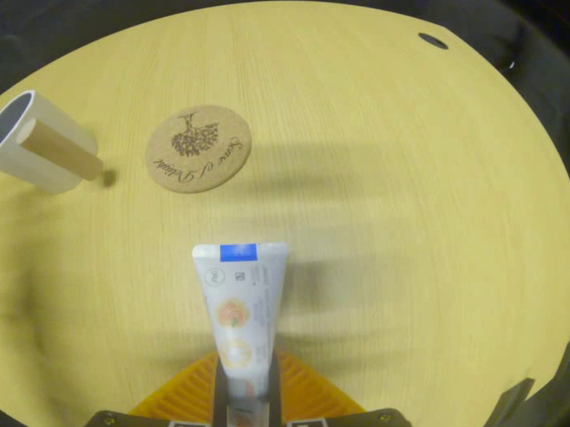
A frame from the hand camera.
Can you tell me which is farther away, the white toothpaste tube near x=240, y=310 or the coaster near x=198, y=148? the coaster
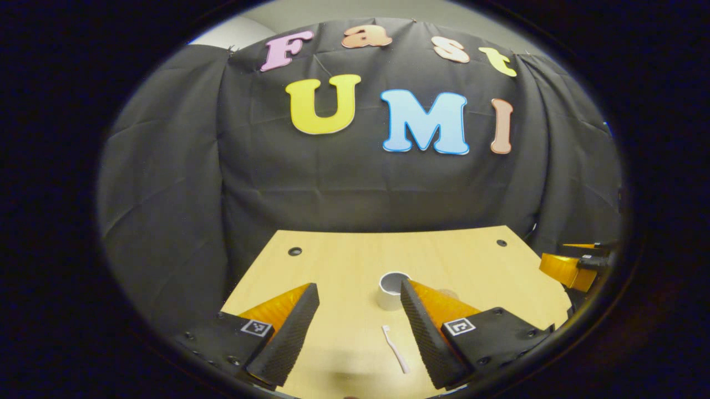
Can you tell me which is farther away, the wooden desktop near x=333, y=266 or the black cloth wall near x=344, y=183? the black cloth wall
